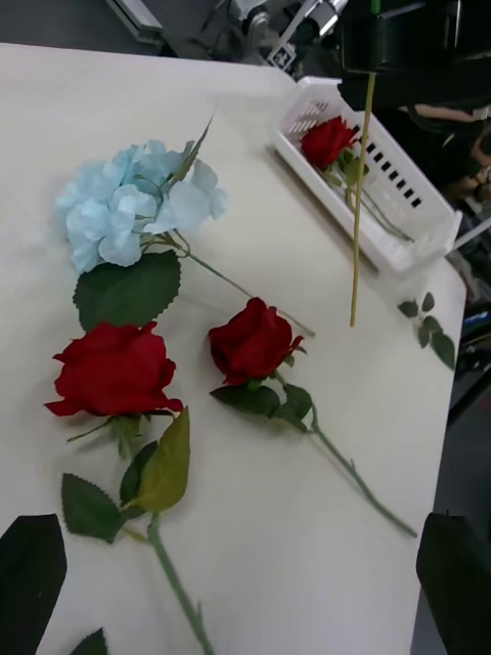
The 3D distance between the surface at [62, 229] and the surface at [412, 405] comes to 0.494 m.
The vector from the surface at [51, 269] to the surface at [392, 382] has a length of 0.454 m.
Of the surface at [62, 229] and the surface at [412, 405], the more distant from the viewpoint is the surface at [412, 405].
